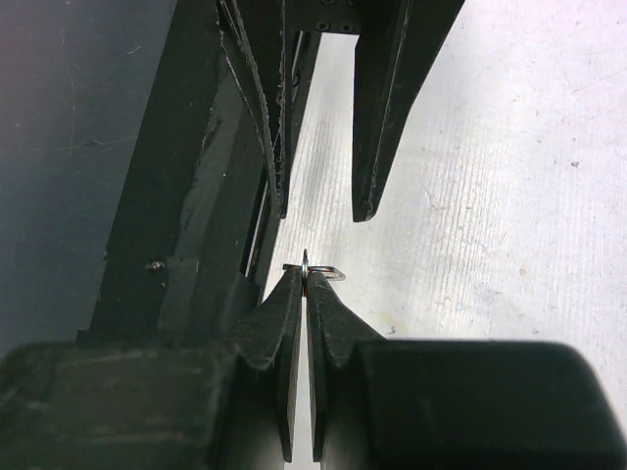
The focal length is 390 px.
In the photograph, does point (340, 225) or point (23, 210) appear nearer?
point (340, 225)

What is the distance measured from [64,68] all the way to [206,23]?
0.164 meters

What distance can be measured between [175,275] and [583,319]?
1.052 feet

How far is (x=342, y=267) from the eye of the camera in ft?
1.025

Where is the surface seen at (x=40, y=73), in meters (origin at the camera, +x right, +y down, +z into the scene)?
(-0.292, -0.173, 0.411)

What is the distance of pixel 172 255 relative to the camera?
1.121 feet

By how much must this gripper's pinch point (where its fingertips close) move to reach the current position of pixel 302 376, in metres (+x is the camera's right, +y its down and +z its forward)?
(-0.004, 0.093, 0.152)

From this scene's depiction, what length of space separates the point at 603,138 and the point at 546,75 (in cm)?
6.7

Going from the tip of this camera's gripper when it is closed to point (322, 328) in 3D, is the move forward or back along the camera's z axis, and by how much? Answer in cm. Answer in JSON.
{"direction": "back", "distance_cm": 5.9}

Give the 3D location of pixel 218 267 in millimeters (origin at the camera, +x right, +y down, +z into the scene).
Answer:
(-80, 29, 333)

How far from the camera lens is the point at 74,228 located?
36.7 centimetres

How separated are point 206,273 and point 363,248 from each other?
13.7cm

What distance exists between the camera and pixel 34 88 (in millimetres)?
409

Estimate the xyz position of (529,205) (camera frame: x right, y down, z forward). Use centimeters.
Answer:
(16.8, -2.2, 29.5)

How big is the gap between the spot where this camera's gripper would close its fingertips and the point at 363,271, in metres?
0.166

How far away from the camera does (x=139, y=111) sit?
14.88 inches

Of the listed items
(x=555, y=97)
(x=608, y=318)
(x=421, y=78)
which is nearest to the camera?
(x=421, y=78)

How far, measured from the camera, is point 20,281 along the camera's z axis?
0.367m

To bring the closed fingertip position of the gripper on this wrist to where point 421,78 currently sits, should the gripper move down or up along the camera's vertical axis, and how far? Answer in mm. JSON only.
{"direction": "up", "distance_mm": 65}

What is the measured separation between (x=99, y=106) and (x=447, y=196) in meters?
0.349

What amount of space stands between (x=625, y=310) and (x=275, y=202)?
278 millimetres

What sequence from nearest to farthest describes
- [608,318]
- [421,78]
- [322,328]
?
1. [322,328]
2. [421,78]
3. [608,318]

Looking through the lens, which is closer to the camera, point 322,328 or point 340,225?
point 322,328

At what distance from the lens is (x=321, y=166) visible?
1.091 feet

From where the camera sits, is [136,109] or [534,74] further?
[136,109]

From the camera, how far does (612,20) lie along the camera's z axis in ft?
1.018

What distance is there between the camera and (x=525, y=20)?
0.324 metres
